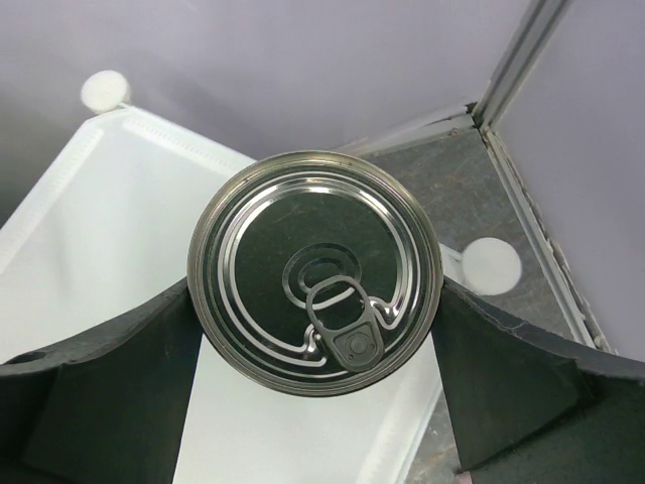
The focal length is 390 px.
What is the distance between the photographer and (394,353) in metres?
0.131

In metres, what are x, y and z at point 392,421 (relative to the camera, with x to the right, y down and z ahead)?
(0.040, 0.102, 0.223)

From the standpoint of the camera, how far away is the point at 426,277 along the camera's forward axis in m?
0.131

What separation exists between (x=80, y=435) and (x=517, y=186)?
2.198 feet

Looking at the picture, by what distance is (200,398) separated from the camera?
0.237m

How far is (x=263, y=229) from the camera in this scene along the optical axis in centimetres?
13.1

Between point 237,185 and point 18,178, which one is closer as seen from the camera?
point 237,185

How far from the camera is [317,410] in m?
0.229

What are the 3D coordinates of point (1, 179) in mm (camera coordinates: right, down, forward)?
(-354, -70, 429)

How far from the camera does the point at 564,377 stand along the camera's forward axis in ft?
0.218

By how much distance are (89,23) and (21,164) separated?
195 mm

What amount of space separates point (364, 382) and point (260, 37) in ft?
1.174

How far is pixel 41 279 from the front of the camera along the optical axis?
0.259 meters

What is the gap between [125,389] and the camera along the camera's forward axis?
0.278 feet

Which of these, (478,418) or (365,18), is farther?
(365,18)

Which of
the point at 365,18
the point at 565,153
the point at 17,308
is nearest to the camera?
the point at 17,308

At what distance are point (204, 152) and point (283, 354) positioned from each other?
194 mm

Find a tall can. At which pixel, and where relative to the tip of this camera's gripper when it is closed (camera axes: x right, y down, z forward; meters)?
(314, 272), offset (-0.001, -0.007, -0.018)
